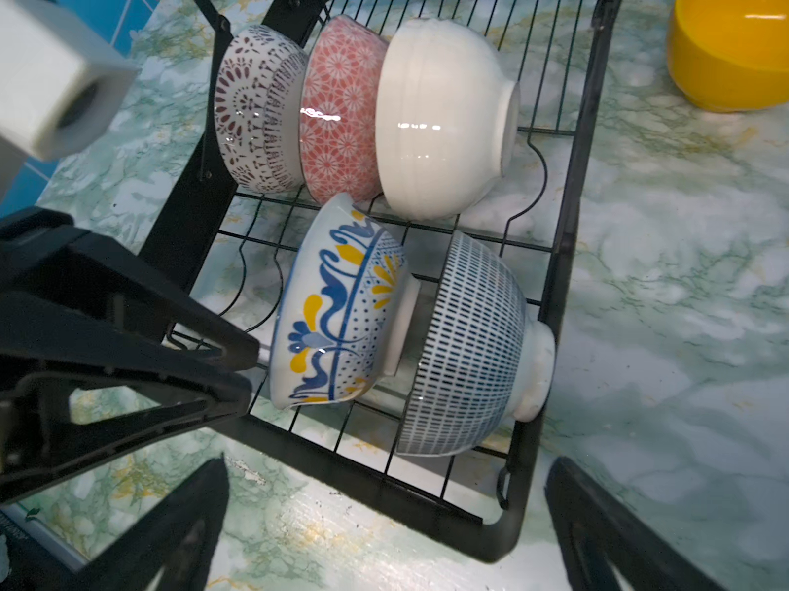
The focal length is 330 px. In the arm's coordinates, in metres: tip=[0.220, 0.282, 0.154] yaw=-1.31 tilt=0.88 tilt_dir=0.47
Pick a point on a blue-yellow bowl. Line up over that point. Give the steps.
Blue-yellow bowl: at (337, 308)
Where the gripper would land: (412, 461)
Gap right in the image ≈ -0.027 m
Gap up in the image ≈ 0.059 m
Image right, in the arm's axes = (cos(yaw), sin(yaw)) = (cos(-1.31), sin(-1.31)) = (0.258, -0.966)
Image up, in the arm's axes = (-sin(yaw), cos(yaw)) = (0.966, 0.258)
Move = gap right · image right + gap up · image up = -0.027 · (0.258, -0.966) + 0.059 · (0.966, 0.258) = (0.050, 0.041) m
Goal = tip + move = (0.220, 0.282) + (0.050, 0.041) = (0.270, 0.323) m
Distance to move = √(0.050² + 0.041²) = 0.065 m
Lined up to begin with (within 0.02 m)? 0.065 ≥ 0.02, so no
